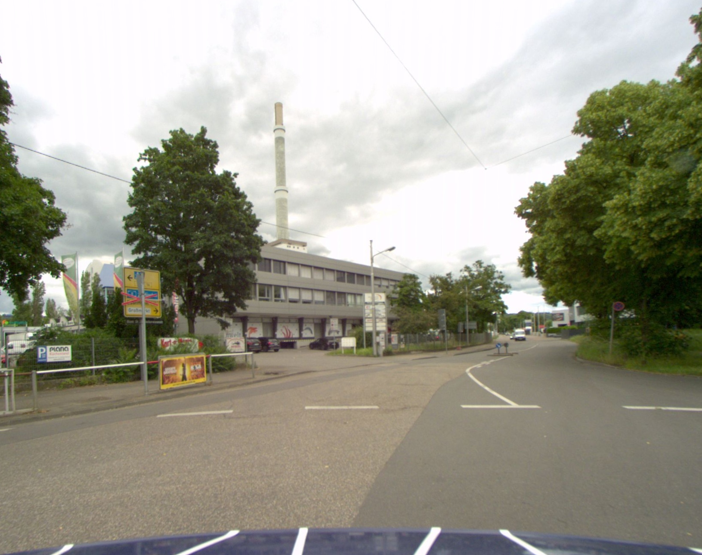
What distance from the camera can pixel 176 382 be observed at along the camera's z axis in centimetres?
1047

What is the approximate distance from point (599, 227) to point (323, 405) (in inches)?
670

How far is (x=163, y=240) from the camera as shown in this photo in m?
17.7

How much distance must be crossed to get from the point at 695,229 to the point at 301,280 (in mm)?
41261

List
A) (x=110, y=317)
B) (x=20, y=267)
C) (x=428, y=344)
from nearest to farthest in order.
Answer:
(x=20, y=267) → (x=110, y=317) → (x=428, y=344)

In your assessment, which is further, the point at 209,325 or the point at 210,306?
the point at 209,325

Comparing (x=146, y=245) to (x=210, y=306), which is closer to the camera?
(x=146, y=245)

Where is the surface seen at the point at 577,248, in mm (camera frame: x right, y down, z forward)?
(10426, -1199, 20233)

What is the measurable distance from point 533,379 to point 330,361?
16.4m

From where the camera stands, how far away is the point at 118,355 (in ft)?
43.0

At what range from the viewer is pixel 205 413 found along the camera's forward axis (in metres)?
8.06

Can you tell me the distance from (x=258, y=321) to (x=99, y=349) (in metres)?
35.3

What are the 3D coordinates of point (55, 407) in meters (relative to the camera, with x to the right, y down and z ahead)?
(-7.53, 3.25, 8.79)

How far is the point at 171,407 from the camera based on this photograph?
353 inches

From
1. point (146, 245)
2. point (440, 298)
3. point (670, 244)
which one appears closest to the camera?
point (670, 244)

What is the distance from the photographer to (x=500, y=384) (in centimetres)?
1309

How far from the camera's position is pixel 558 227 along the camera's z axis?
20647 millimetres

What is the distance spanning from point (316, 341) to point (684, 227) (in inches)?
1763

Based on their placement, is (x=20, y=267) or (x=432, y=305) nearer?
(x=20, y=267)

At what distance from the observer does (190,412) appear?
8.32m

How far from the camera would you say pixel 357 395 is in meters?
10.7

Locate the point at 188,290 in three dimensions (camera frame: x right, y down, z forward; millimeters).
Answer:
(-7209, 581, 16591)

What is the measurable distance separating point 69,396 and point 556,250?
69.0 ft
